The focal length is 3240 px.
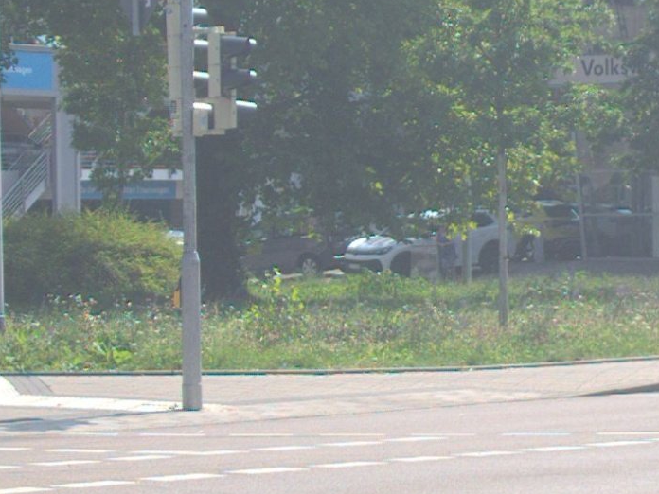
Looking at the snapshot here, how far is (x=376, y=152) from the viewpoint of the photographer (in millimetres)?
54274

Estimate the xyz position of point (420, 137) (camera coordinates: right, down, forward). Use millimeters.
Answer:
(1558, -1862, 55481)

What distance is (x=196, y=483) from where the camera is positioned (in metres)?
18.1

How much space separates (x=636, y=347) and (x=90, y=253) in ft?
82.7

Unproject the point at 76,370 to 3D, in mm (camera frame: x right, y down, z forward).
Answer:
(-2309, 1115, 29564)

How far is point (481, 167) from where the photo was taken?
56.1 m

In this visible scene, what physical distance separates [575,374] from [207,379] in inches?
145

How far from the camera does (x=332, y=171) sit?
53925 mm

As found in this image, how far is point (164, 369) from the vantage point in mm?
29939

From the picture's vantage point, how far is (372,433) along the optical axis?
22979mm

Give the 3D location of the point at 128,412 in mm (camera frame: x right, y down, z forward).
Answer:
(-1607, 1310, 25950)

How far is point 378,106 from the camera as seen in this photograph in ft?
182

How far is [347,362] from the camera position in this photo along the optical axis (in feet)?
102

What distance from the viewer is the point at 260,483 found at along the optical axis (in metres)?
18.1
